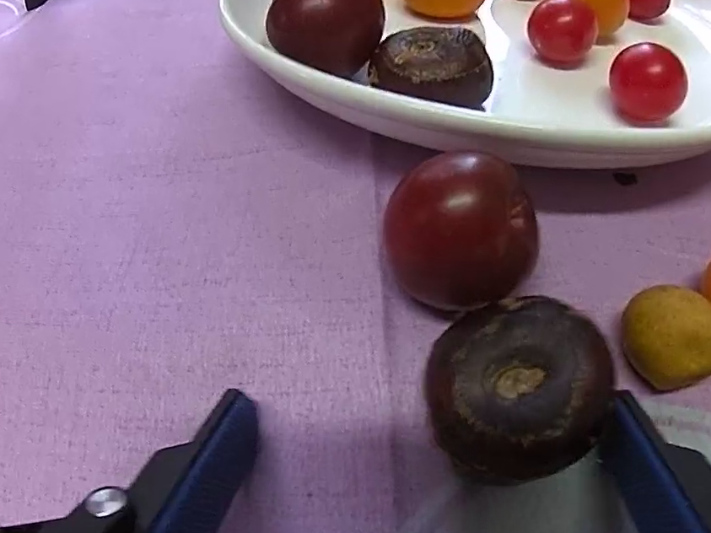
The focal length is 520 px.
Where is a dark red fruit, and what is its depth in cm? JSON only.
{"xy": [460, 224], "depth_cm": 11.4}
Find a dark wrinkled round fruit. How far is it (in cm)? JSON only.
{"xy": [520, 373], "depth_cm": 10.6}
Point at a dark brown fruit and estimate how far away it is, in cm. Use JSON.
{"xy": [432, 65], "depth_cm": 15.7}
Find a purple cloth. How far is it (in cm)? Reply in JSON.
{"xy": [80, 224], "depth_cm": 15.0}
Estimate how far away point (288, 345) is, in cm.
12.9
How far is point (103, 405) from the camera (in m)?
0.114
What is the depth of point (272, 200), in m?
0.158
